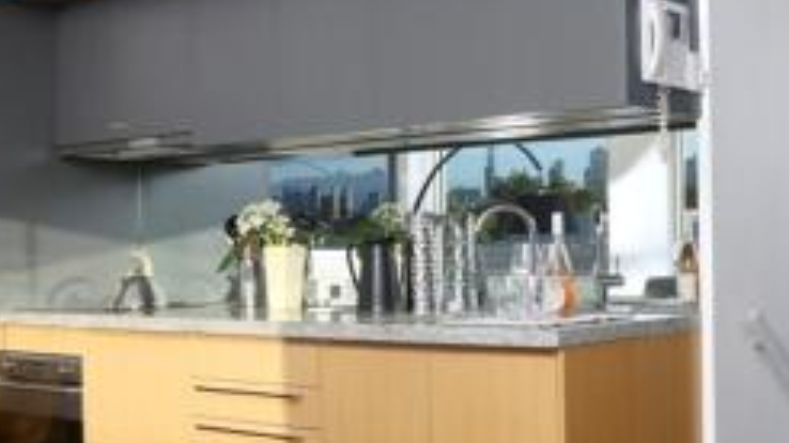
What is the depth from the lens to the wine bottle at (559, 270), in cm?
356.3
